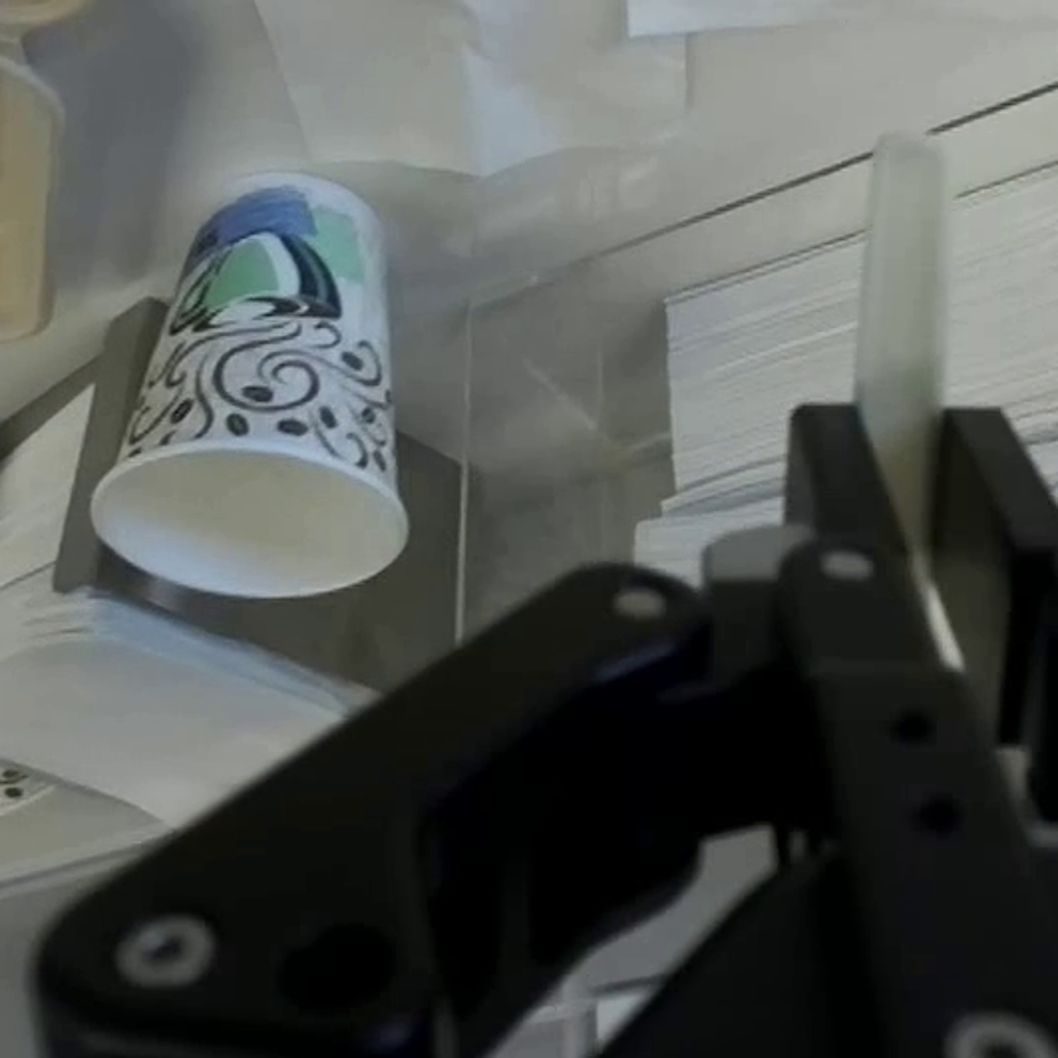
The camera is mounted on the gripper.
Before I go further, how long is the cup at (243, 506)? Tell me briefly. A ruler laid along the cup at (243, 506) would read about 12.2 cm.
Would a ruler show the cup at (243, 506) as wider than 3 cm? Yep.
What depth does the camera see the cup at (243, 506) at? Tell me briefly. In this image, the depth of the cup at (243, 506) is roughly 42.2 cm.
